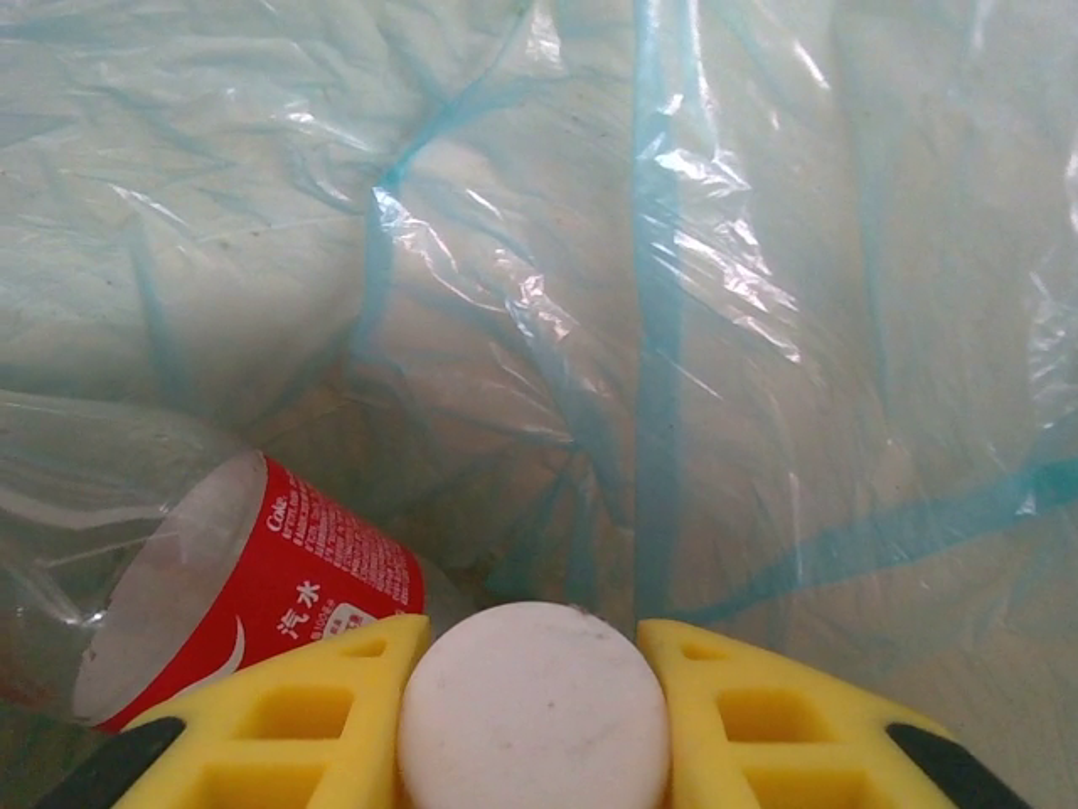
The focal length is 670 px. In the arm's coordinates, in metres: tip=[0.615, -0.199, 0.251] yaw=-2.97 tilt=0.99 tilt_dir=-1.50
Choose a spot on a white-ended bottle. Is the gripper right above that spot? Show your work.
White-ended bottle: at (533, 742)
Spot straight below the gripper: (533, 652)
Offset right in the picture ≈ -0.004 m
Offset up in the picture ≈ -0.013 m
Picture right, in the arm's axes = (cos(yaw), sin(yaw)) = (cos(-2.97), sin(-2.97)) = (-0.985, -0.171)
Picture up, in the arm's axes = (-sin(yaw), cos(yaw)) = (0.171, -0.985)
Move = offset right * picture right + offset up * picture up = -0.004 * (-0.985, -0.171) + (-0.013) * (0.171, -0.985) = (0.002, 0.013) m
Target = tip + move = (0.615, -0.199) + (0.002, 0.013) = (0.617, -0.186) m
Distance to move = sqrt(0.002^2 + 0.013^2) = 0.013 m
Lined up (within 0.02 m)? 0.013 < 0.02, so yes
